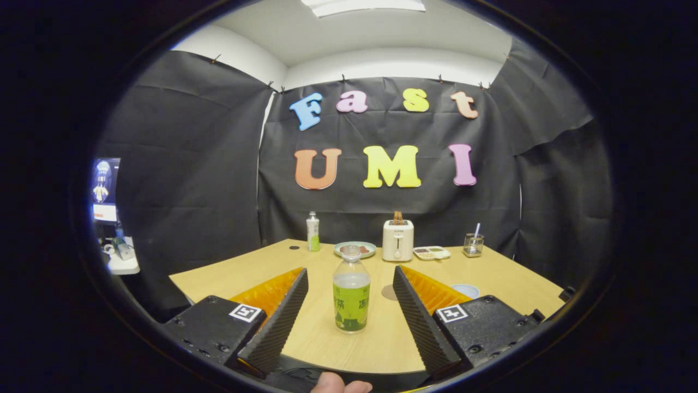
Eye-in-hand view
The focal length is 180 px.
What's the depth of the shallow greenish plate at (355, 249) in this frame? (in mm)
Looks like 244 millimeters.
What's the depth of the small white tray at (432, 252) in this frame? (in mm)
Looks like 684 millimeters.
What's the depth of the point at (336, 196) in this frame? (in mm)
Looks like 1024 millimeters.
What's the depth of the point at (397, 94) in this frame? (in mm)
Looks like 992 millimeters.
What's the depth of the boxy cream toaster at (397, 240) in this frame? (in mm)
Looks like 645 millimeters.
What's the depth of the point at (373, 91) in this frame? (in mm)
Looks like 1024 millimeters.
